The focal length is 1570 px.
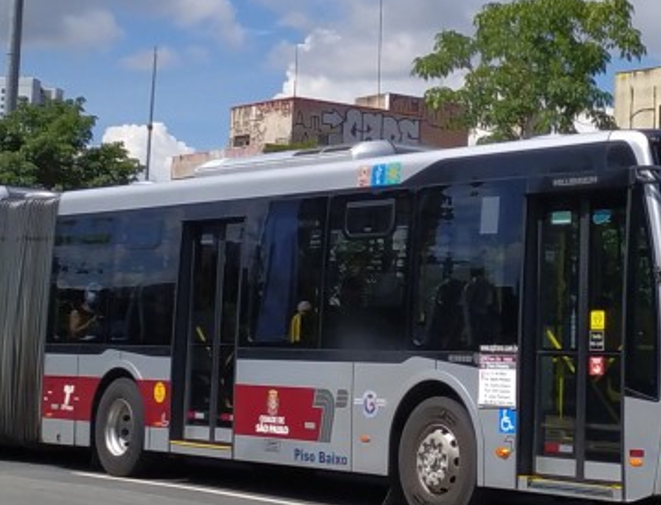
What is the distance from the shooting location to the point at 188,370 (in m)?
16.9

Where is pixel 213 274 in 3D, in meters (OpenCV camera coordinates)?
(-1.24, 0.23, 16.76)

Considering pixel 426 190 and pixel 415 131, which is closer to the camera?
pixel 426 190

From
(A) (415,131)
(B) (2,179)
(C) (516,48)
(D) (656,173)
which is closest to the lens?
(D) (656,173)

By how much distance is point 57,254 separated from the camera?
62.9 ft

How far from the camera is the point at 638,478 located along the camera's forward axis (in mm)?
11984

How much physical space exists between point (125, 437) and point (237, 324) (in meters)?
2.44

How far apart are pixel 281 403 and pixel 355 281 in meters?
1.53

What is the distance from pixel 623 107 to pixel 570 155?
93.0 feet

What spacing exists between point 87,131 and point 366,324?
875 inches

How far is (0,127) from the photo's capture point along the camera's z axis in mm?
35101

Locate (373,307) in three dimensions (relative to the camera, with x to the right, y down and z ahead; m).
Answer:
(0.40, 0.51, 14.58)

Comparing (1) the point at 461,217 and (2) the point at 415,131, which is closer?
(1) the point at 461,217

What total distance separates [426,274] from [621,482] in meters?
2.84

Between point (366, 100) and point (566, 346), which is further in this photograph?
point (366, 100)

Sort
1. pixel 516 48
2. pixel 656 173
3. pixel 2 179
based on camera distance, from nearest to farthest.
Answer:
pixel 656 173 → pixel 516 48 → pixel 2 179

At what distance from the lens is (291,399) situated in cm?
1537

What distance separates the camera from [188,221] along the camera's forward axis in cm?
1715

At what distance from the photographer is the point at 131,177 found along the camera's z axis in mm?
37131

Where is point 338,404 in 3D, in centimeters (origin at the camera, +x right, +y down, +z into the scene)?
(8, 143, 1482)

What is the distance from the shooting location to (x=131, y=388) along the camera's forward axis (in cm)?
1764

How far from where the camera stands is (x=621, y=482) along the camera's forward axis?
12134 mm

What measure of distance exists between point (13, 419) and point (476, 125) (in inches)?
407
